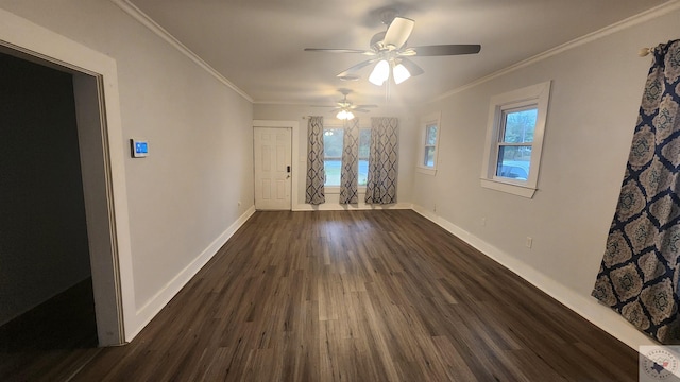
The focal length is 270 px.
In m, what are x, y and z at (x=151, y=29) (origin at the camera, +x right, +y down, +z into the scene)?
(-1.52, -1.31, 2.17)

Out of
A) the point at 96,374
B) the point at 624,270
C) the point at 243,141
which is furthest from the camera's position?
the point at 243,141

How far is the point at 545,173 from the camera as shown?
9.23ft

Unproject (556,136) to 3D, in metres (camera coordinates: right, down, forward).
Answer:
(2.17, -0.55, 2.69)

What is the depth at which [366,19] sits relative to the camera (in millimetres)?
2059

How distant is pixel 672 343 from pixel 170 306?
12.5 ft

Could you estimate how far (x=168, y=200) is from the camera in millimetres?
2465

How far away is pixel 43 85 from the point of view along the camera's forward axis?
225 cm

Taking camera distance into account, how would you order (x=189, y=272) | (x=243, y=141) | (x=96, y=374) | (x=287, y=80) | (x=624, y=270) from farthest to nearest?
1. (x=243, y=141)
2. (x=287, y=80)
3. (x=189, y=272)
4. (x=624, y=270)
5. (x=96, y=374)

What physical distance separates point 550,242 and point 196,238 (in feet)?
12.5

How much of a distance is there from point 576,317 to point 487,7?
264 cm

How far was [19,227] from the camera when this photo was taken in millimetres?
2111

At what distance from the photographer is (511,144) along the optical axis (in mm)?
3414

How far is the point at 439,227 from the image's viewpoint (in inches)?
196

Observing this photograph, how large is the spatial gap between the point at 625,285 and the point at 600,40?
78.6 inches

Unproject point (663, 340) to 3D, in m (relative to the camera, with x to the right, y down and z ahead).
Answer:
(2.19, 1.01, 1.82)

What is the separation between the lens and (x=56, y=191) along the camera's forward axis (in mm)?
2389

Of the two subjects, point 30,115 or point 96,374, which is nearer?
point 96,374

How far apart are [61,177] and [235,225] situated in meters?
2.38

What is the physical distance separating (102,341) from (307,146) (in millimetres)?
4694

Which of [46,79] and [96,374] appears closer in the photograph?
[96,374]

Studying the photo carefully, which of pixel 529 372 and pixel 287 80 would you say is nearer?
pixel 529 372

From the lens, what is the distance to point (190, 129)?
2.88 metres
